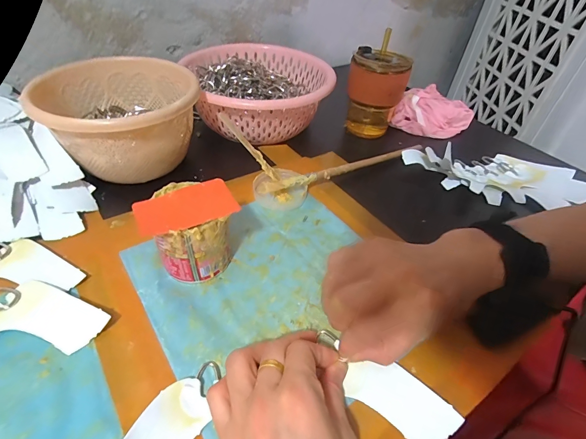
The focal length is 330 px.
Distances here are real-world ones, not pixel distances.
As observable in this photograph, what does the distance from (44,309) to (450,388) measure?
334mm

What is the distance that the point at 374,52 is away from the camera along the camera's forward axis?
1.598 feet

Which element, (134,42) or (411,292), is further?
(134,42)

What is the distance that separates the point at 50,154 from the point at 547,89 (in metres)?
0.798

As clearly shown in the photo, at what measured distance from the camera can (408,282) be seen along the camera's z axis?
221 mm

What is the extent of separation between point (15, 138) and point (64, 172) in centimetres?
7.0

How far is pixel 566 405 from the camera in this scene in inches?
19.74

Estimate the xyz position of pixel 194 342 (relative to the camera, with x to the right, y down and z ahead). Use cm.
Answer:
(-8.1, 10.1, 26.9)

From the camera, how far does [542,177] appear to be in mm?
443

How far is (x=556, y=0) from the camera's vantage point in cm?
59.5

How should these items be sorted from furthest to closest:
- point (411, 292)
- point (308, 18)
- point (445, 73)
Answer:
1. point (445, 73)
2. point (308, 18)
3. point (411, 292)

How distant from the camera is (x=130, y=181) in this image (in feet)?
1.288

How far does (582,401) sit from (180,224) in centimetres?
63.7

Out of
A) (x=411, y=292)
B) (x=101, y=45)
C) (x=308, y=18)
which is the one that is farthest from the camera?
(x=308, y=18)

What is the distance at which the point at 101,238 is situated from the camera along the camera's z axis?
13.45 inches

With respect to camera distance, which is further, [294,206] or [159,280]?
[294,206]

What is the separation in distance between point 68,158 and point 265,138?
0.773 feet

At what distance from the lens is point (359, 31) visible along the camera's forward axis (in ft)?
2.329

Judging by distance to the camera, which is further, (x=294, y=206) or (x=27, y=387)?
(x=294, y=206)

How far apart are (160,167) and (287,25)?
1.300 ft

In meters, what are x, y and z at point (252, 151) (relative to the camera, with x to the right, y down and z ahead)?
(-0.050, -0.084, 0.406)

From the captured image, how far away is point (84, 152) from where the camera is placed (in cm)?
34.7

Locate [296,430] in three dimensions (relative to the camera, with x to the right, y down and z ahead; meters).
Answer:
(0.002, 0.113, 0.176)
